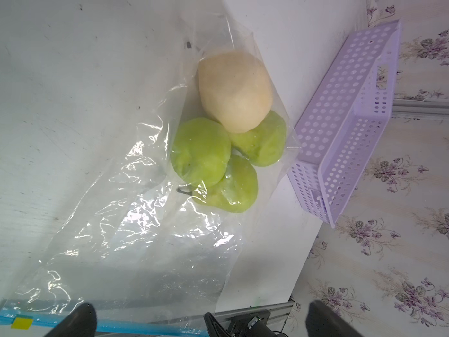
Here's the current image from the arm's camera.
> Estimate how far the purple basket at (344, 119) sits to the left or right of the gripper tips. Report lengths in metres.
Best guess: 0.240 metres right.
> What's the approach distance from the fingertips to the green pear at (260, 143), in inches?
Estimated 8.3 inches.
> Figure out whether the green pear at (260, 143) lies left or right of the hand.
The green pear at (260, 143)? right.
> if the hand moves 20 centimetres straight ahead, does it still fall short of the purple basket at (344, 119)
Yes
